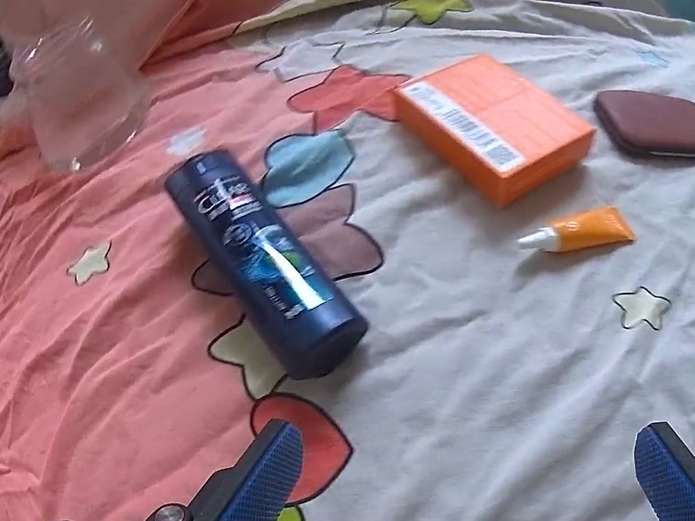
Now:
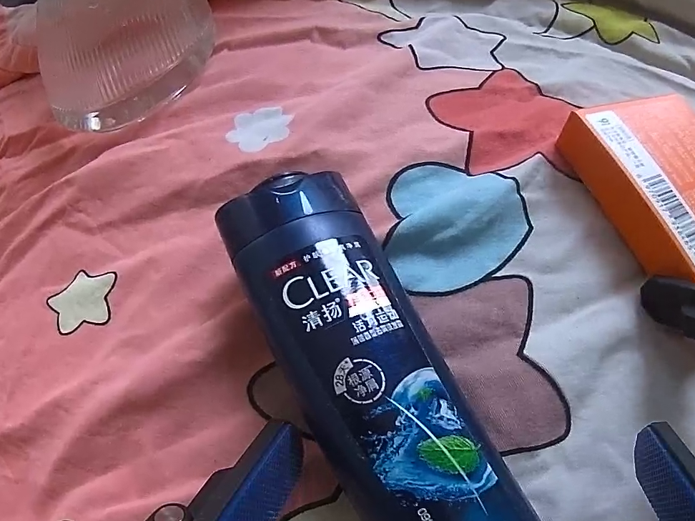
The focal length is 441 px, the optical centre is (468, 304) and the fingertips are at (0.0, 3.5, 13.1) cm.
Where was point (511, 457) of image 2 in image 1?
[342, 280]
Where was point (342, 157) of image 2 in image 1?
[236, 145]
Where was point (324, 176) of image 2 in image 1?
[219, 152]
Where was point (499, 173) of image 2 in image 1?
[332, 129]
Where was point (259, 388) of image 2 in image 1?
[198, 276]
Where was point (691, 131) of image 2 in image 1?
[489, 74]
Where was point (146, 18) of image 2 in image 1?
[102, 90]
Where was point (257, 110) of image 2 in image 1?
[184, 132]
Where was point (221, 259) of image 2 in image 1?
[172, 216]
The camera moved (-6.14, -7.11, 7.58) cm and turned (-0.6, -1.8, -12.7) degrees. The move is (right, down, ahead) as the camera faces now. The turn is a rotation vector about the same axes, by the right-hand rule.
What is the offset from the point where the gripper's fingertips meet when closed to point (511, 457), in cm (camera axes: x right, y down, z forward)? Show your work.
Same point in image 1: (342, 280)
Lens distortion: small
With the camera's turn undone = (342, 280) rotated by (0.6, 1.8, 12.7) degrees = (365, 250)
Shift in y = 250 − 457 = -207 px
Pixels from centre = 250 − 304 = -54 px
Depth = (focal length × move down − pixels from centre × move ahead) ÷ shift = (441 × (-7.11) − (-54) × 7.58) ÷ (-207) = (-3135.51 − (-409.32)) ÷ (-207) = -2726.19 ÷ (-207) = 13.2 cm
Right of the camera ≈ 1.4 cm
Down from the camera ≈ 4.8 cm
From the fingertips = (right, down, depth) − fingertips = (1.4, 4.8, 13.2) − (0.0, 3.5, 13.1) = (1.4, 1.3, 0.1) cm
Between the fingers? maybe
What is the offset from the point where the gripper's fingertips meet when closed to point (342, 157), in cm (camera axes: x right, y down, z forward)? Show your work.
Same point in image 1: (236, 145)
Lens distortion: too large to triangulate
Depth by eye ≈ 15.7 cm
Right of the camera ≈ -4.8 cm
Down from the camera ≈ -5.6 cm
From the fingertips = (right, down, depth) − fingertips = (-4.8, -5.6, 15.7) − (0.0, 3.5, 13.1) = (-4.8, -9.1, 2.6) cm
Between the fingers? no
